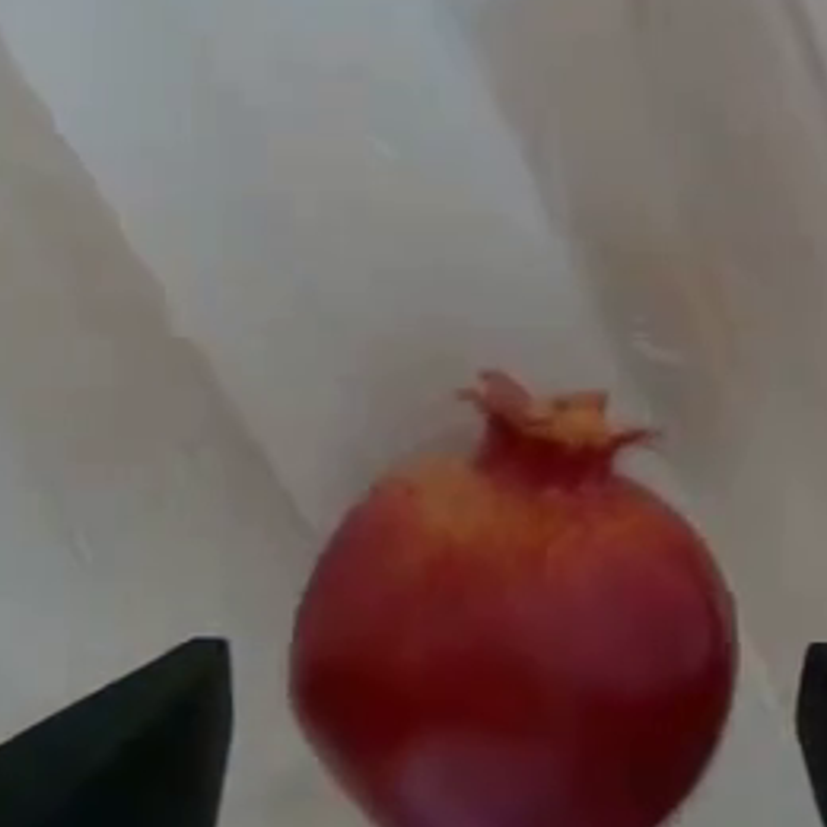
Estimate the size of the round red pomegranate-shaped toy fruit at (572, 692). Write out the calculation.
Physical size ≈ 4.5 cm
Edge pixels: (371, 490), (681, 801)
Apparent size = √((681 - 371)² + (801 - 490)²) = 439 px
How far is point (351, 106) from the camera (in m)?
0.116
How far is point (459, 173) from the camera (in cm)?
12.0
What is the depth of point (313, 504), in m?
0.133
